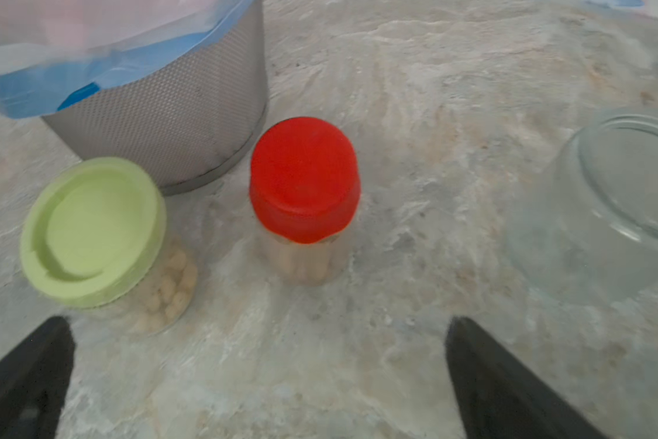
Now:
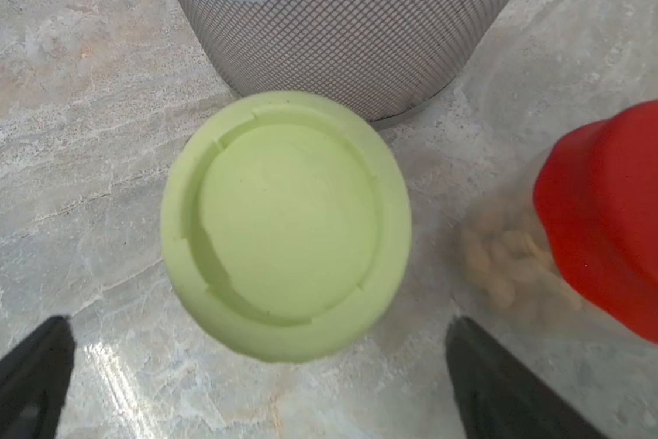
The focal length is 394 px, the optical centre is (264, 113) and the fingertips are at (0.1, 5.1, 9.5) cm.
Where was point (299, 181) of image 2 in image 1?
[99, 206]
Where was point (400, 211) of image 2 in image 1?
[152, 204]
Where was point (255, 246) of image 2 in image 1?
[73, 247]
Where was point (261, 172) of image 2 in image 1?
[83, 207]
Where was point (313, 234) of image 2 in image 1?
[105, 232]
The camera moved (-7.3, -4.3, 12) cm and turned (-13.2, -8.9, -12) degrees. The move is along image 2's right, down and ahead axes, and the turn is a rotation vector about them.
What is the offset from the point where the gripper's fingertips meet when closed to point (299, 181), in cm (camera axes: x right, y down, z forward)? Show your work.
Match in image 1: (99, 206)
Lens distortion: small
With the camera's turn undone = (99, 206) rotated by (13.2, 8.9, 12) degrees = (164, 84)
Disparity in x = 164 - 299 = -135 px
Pixels from centre = 164 - 264 = -100 px
Depth = (focal length × move right - pixels from centre × move ahead) / disparity = (394 × (-7.3) - (-100) × 12) / (-135) = (-2876.2 - (-1200)) / (-135) = -1676.2 / (-135) = 12.4 cm
Right of the camera = (x - centre x) × depth / focal length = (299 - 264) × 12.4 / 394 = 1.1 cm
Down from the camera = (y - centre y) × depth / focal length = (181 - 113) × 12.4 / 394 = 2.1 cm
From the fingertips = (right, down, depth) - fingertips = (1.1, 2.1, 12.4) - (0.1, 5.1, 9.5) = (1.0, -3.0, 2.9) cm
Would the fingertips close on that exact spot? no
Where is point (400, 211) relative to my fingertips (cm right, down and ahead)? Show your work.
Match in image 1: (152, 204)
Lens distortion: small
With the camera's turn undone = (152, 204) rotated by (13.2, 8.9, 12) degrees = (211, 93)
Disparity in x = 211 - 400 = -189 px
Pixels from centre = 211 - 264 = -53 px
Depth = (focal length × move right - pixels from centre × move ahead) / disparity = (394 × (-7.3) - (-53) × 12) / (-189) = (-2876.2 - (-636)) / (-189) = -2240.2 / (-189) = 11.9 cm
Right of the camera ≈ 4.1 cm
Down from the camera ≈ 2.8 cm
From the fingertips = (right, down, depth) - fingertips = (4.1, 2.8, 11.9) - (0.1, 5.1, 9.5) = (4.0, -2.3, 2.4) cm
Would the fingertips close on that exact spot? no
